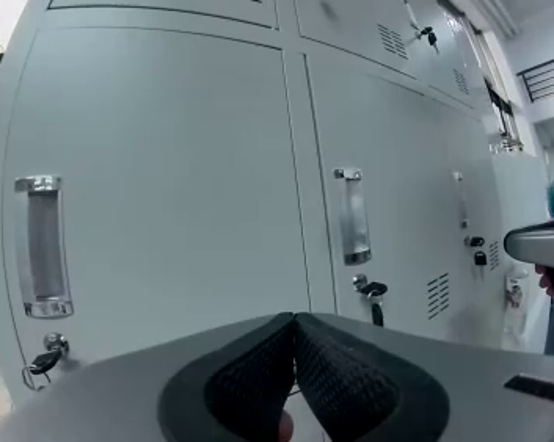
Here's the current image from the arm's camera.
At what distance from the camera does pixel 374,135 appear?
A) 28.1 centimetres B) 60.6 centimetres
A)
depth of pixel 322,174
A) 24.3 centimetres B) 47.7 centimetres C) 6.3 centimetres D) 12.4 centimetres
A)
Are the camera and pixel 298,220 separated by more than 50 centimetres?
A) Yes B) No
B)
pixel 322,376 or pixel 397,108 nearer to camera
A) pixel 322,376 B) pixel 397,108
A)
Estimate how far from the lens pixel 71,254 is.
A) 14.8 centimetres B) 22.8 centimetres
A)
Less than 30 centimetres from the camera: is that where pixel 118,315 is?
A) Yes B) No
A)
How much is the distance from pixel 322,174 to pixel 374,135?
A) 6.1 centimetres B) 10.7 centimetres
B)
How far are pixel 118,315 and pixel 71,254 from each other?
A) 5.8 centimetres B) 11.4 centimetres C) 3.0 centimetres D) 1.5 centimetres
A)
